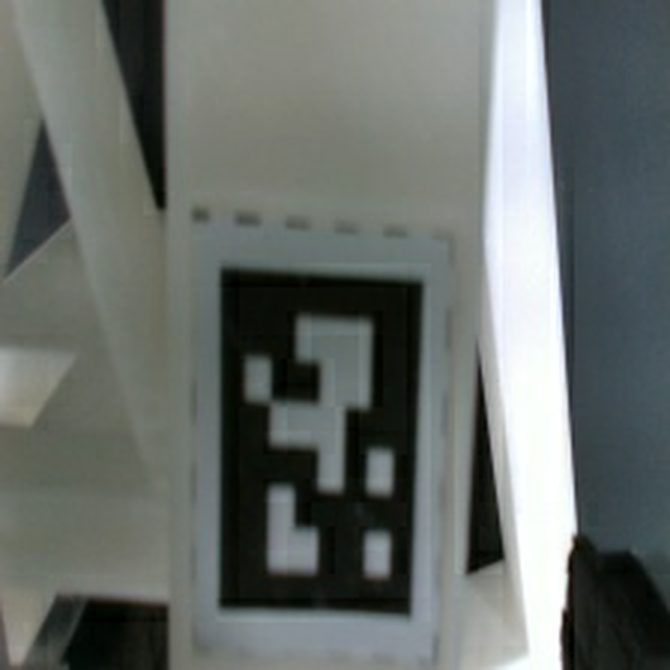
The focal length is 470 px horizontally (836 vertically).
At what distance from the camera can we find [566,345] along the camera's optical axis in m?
0.182

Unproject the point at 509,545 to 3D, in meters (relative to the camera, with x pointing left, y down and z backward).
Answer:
(-0.067, 0.048, -0.186)

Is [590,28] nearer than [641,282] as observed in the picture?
Yes

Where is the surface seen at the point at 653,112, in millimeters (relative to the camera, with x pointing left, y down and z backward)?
(-107, -42, -162)

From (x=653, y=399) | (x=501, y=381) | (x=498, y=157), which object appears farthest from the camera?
(x=653, y=399)

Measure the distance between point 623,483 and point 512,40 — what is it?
0.416ft

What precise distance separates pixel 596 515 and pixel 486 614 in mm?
54

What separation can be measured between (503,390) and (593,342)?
0.050 m

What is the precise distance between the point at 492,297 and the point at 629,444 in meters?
0.088

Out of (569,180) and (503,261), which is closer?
(503,261)

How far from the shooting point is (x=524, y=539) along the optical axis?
17.3cm

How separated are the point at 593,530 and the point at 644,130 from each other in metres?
0.096

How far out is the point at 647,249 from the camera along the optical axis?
17.3 cm

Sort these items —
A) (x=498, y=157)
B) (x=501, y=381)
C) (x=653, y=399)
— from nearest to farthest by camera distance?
(x=498, y=157), (x=501, y=381), (x=653, y=399)

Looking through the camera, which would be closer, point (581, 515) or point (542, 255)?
point (542, 255)

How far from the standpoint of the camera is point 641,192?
0.169 metres

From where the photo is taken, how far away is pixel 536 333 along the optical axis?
152 millimetres

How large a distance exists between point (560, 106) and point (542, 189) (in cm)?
3.1

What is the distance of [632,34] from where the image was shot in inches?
6.14

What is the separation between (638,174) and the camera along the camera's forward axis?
167 millimetres

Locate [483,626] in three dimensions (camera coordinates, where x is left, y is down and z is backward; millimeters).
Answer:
(-58, 67, -192)

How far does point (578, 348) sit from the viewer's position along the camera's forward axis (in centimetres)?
18.2

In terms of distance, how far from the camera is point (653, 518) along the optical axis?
0.201 metres
